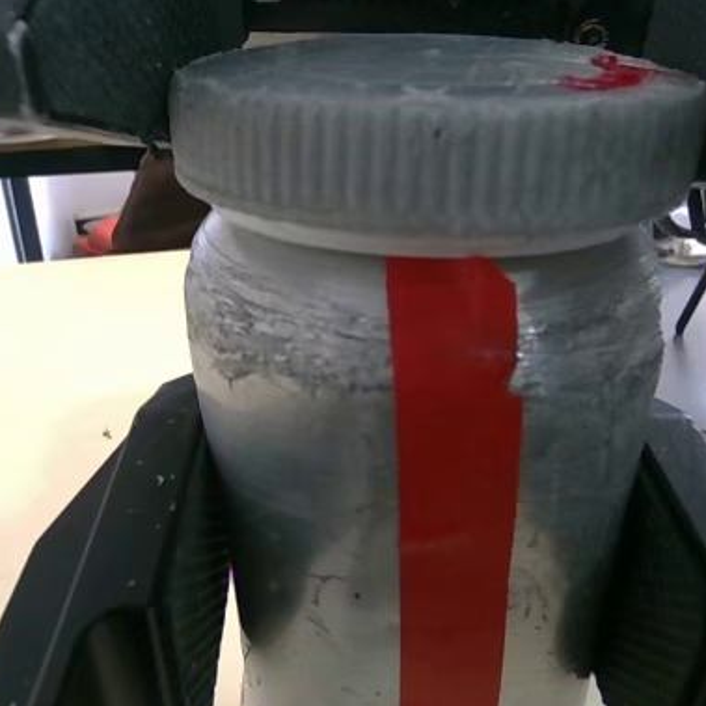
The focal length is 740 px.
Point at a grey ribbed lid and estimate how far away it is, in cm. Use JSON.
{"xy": [442, 138], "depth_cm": 5.2}
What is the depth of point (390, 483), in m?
0.061
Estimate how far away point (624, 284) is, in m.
0.061
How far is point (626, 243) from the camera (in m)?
0.061
